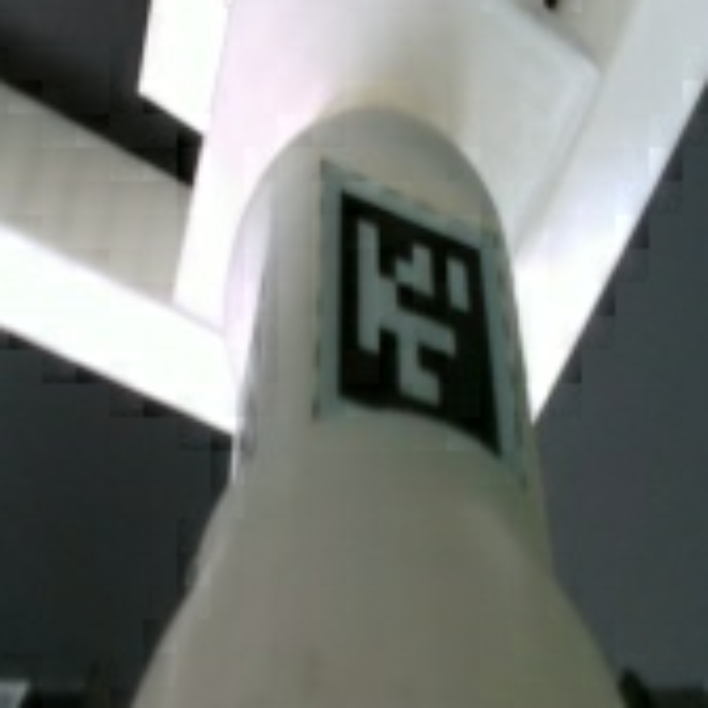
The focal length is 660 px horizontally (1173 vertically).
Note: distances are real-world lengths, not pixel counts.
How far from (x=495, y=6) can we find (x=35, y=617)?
0.776 feet

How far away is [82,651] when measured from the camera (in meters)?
0.275

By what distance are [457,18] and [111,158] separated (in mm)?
102

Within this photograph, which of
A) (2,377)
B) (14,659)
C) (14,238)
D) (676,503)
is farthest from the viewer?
(14,659)

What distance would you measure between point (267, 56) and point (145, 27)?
0.072 meters

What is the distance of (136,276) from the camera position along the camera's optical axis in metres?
0.161

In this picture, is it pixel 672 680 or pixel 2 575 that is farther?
pixel 672 680

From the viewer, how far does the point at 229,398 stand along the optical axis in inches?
6.76

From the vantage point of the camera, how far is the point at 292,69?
0.372 feet

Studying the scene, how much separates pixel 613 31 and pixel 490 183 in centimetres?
4.3

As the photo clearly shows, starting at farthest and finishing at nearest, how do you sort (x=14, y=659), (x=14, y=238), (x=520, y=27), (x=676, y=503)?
(x=14, y=659) → (x=676, y=503) → (x=14, y=238) → (x=520, y=27)

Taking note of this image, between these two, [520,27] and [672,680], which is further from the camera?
[672,680]

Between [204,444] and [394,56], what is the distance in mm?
138

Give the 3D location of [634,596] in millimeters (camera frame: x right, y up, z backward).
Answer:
(111, -54, -272)

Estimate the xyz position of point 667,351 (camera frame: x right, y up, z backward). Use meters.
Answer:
(0.100, 0.000, -0.219)

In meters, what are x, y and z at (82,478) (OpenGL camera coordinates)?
(-0.097, -0.025, -0.233)

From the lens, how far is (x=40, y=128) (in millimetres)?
167

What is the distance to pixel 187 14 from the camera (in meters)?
0.163

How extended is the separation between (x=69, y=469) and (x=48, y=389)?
22 mm

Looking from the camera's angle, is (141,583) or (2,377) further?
(141,583)

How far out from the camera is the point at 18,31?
0.556 feet

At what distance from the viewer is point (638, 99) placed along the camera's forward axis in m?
0.148

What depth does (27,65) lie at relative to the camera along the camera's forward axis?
0.567 ft
